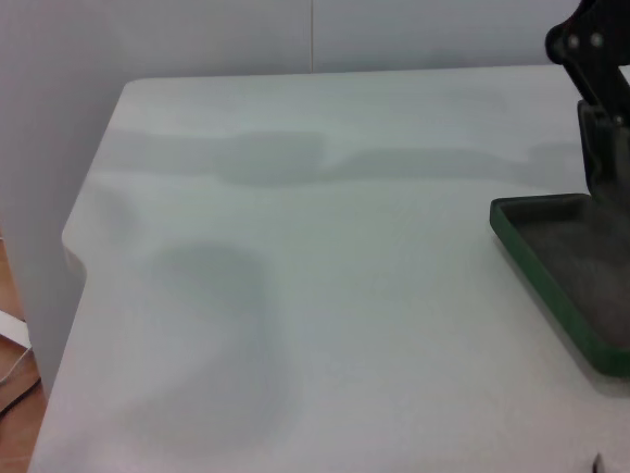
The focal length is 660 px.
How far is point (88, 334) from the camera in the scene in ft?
1.103

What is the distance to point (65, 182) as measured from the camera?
80.0 centimetres

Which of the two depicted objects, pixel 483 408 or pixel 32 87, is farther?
pixel 32 87

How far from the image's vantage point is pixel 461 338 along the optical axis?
0.342 metres

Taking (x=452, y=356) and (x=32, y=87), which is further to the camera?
(x=32, y=87)

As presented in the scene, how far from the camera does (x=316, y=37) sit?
0.741 meters

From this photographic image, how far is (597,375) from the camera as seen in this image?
1.050ft

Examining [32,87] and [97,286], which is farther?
[32,87]

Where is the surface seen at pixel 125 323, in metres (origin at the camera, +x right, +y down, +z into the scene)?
(-0.098, 0.045, 0.344)

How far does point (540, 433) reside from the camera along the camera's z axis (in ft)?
0.943

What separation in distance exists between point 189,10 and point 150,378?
50.8 cm

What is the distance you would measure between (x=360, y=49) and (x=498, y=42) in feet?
0.539

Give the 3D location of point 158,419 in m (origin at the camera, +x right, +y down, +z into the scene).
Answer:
(-0.068, 0.079, 0.286)

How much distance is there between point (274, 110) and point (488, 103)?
8.71 inches

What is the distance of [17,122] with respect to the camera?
0.749 metres

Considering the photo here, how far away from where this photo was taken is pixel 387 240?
0.426m

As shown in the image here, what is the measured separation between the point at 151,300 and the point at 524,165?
326mm

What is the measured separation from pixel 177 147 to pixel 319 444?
0.336 meters

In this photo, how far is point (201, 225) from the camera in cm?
43.5

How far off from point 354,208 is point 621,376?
0.211 metres

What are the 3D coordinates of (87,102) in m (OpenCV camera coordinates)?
(-0.256, -0.151, 0.752)
